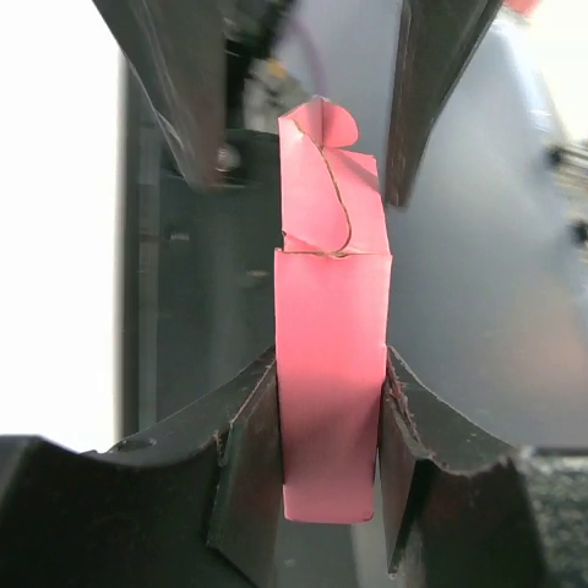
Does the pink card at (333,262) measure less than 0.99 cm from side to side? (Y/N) N.
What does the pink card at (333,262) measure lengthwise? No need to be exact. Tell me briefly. The actual length of the pink card at (333,262) is close to 11 cm.
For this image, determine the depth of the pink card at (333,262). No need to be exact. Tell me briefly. Relative to the camera, the pink card at (333,262) sits at a depth of 10 cm.
